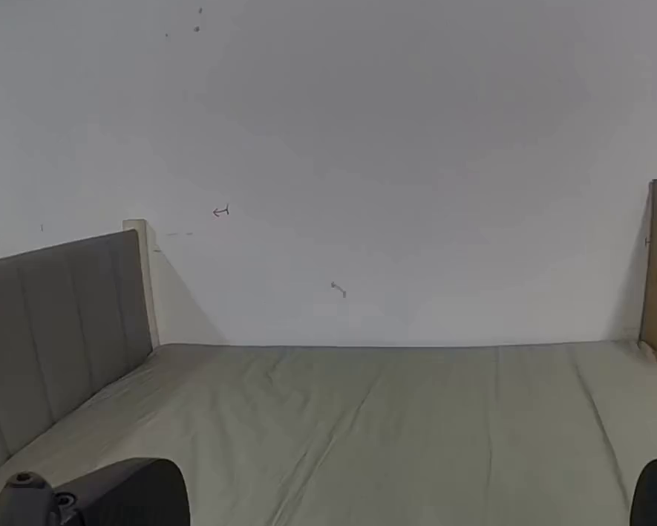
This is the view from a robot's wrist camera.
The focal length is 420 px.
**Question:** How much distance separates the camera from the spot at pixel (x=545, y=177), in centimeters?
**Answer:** 102.3 cm

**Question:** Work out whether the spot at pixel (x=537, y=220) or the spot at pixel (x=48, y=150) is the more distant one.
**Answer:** the spot at pixel (x=48, y=150)

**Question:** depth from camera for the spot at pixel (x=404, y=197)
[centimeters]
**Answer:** 109.3 cm

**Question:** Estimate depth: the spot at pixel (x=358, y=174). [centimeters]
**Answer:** 110.2 cm

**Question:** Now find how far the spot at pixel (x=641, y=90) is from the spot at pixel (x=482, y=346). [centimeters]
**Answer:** 89.5 cm

